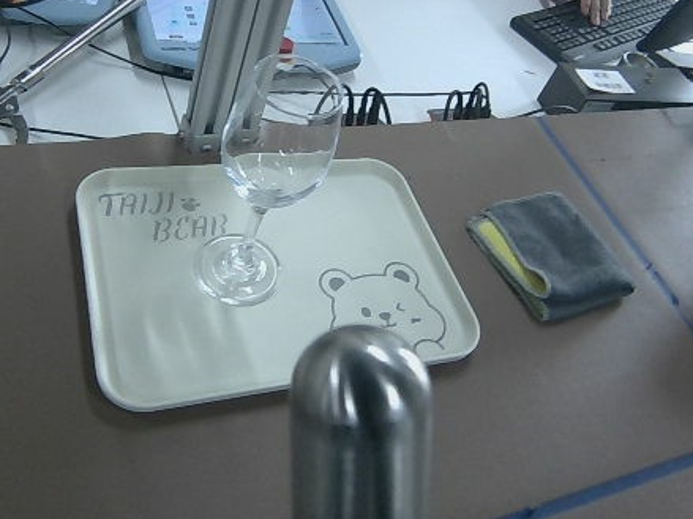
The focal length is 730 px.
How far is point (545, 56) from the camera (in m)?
1.191
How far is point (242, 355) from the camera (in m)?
0.542
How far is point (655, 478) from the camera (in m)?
0.560
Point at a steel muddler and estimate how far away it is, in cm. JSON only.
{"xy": [362, 423], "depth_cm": 13.4}
